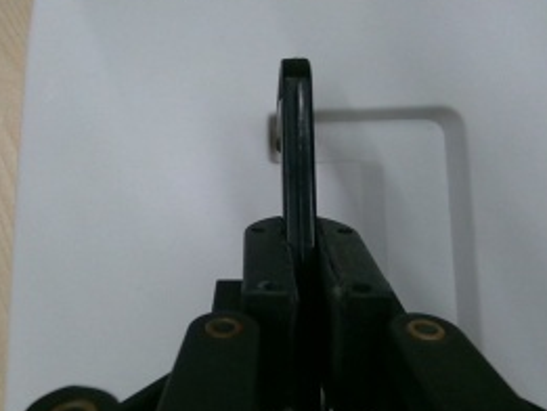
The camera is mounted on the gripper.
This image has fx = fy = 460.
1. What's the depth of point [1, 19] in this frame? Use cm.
Estimated at 18.0 cm.
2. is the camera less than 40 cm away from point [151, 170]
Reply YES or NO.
YES
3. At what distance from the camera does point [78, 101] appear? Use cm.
Approximately 14.3 cm.
